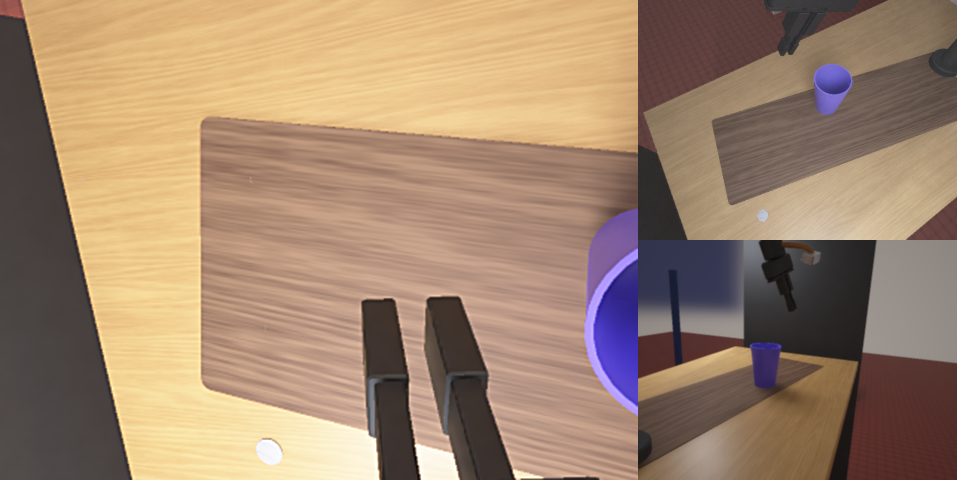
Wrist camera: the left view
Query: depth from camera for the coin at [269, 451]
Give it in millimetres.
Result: It's about 421 millimetres away.
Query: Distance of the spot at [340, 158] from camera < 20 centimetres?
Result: No.
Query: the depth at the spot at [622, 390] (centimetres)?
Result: It's about 21.1 centimetres away.
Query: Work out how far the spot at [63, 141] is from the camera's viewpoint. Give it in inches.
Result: 16.7 inches from the camera.
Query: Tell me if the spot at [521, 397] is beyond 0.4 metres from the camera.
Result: No.
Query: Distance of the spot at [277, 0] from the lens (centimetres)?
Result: Roughly 33.7 centimetres from the viewpoint.
